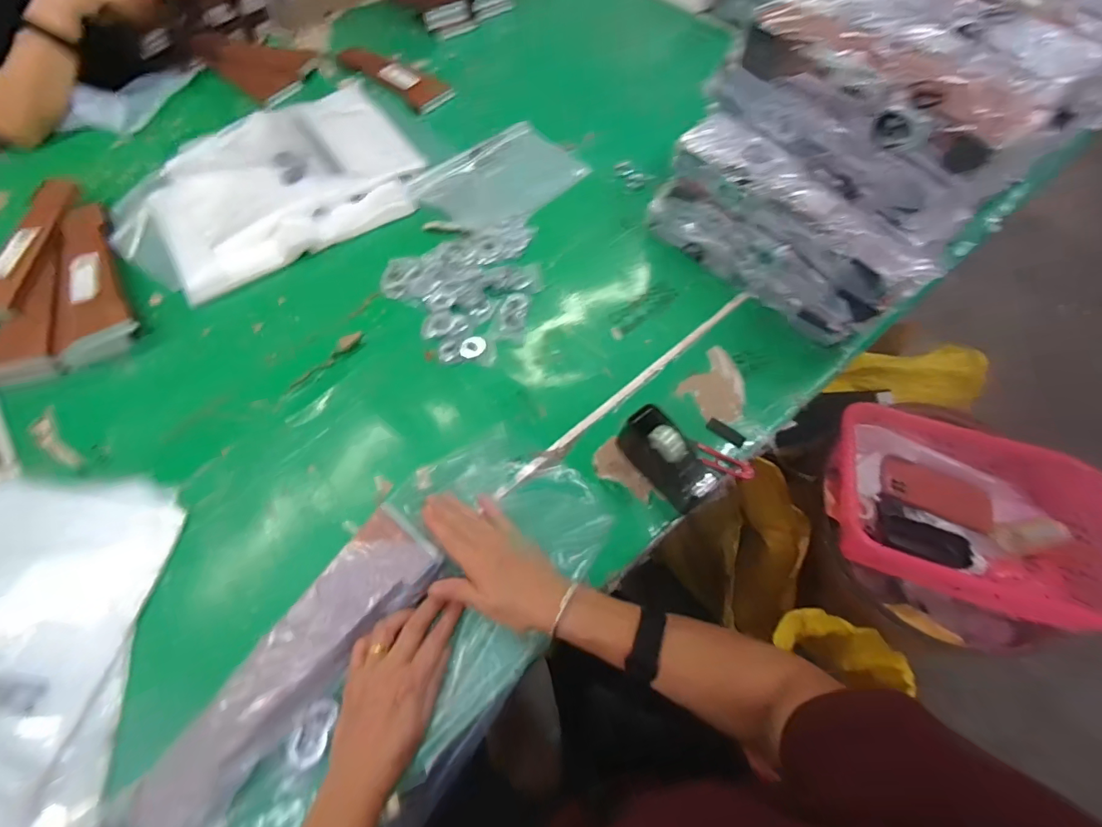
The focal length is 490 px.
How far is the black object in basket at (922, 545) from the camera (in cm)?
69.0
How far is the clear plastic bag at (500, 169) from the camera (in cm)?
74.7
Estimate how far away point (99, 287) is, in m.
0.651
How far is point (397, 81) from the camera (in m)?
0.859
